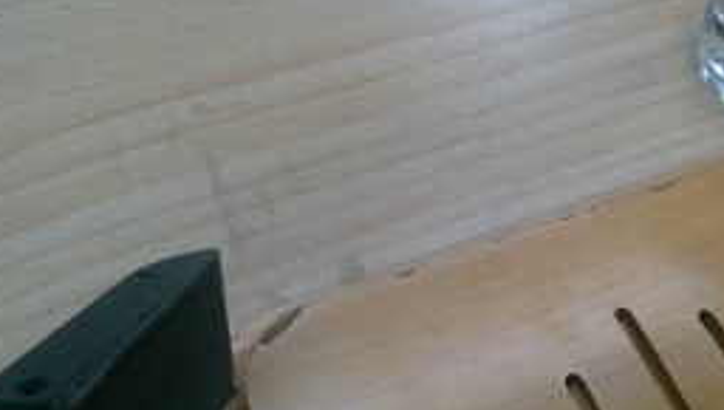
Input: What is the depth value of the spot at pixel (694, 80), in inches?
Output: 6.2 in.
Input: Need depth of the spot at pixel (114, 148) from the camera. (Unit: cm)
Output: 14.9 cm.
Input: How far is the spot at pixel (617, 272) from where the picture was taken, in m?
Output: That's 0.119 m.
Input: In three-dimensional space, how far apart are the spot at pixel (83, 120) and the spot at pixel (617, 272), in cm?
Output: 12.6 cm
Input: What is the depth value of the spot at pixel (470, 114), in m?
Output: It's roughly 0.153 m from the lens.
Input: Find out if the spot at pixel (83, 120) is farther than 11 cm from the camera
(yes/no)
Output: Yes.
